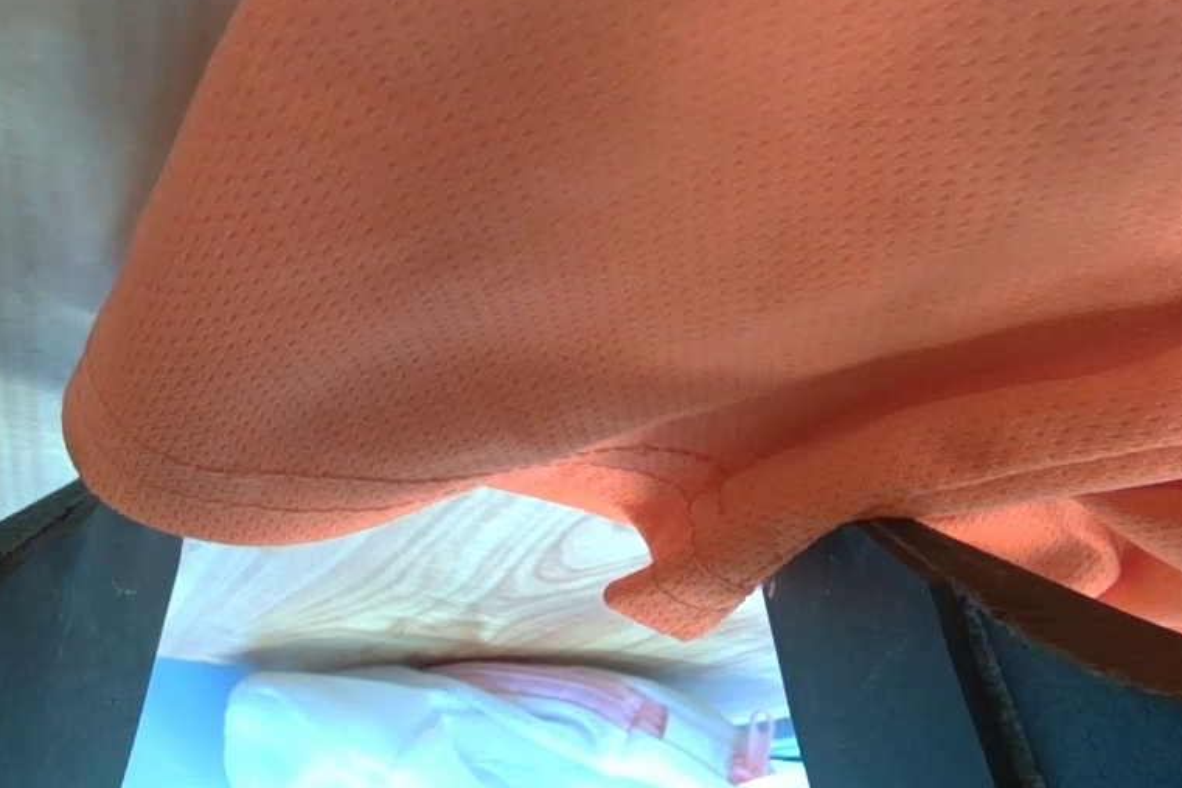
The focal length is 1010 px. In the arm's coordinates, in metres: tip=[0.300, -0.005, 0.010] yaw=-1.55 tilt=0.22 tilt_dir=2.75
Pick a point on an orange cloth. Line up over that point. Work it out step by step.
Orange cloth: at (814, 154)
Where the gripper would land: (471, 443)
Offset right in the image ≈ 0.029 m
Offset up in the image ≈ 0.072 m
Image right, in the arm's axes = (cos(yaw), sin(yaw)) = (cos(-1.55), sin(-1.55)) = (0.021, -1.000)
Image up, in the arm's axes = (-sin(yaw), cos(yaw)) = (1.000, 0.021)
Move = offset right · image right + offset up · image up = 0.029 · (0.021, -1.000) + 0.072 · (1.000, 0.021) = (0.073, -0.027) m
New position = tip + move = (0.300, -0.005) + (0.073, -0.027) = (0.373, -0.032) m
Distance to move = √(0.073² + (-0.027)²) = 0.078 m
Already lined up (within 0.02 m)? 0.078 ≥ 0.02, so no
